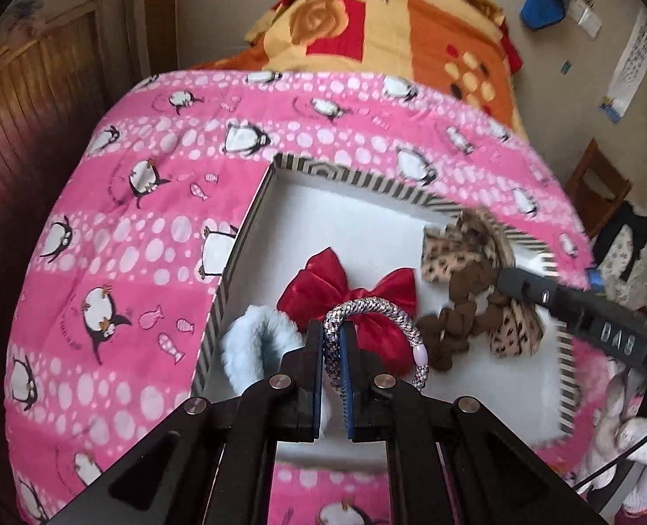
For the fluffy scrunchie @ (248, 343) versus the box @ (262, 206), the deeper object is the box.
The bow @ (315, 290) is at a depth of 18.7 centimetres.
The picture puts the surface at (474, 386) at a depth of 18.9 centimetres.
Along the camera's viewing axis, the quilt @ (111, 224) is 19.2 centimetres out.
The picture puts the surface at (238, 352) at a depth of 12.9 centimetres.
